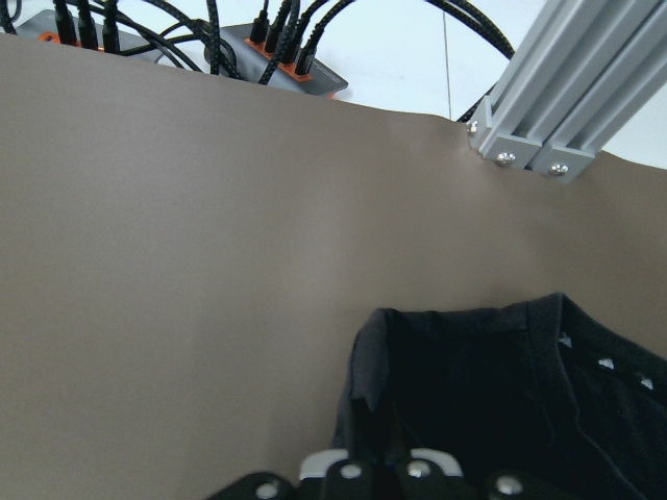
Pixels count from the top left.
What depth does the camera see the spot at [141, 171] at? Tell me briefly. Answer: The spot at [141, 171] has a depth from the camera of 228 millimetres.
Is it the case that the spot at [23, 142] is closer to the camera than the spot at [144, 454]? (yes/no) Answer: No
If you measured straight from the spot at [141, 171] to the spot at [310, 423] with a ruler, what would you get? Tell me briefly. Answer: distance from the spot at [141, 171] to the spot at [310, 423] is roughly 139 millimetres
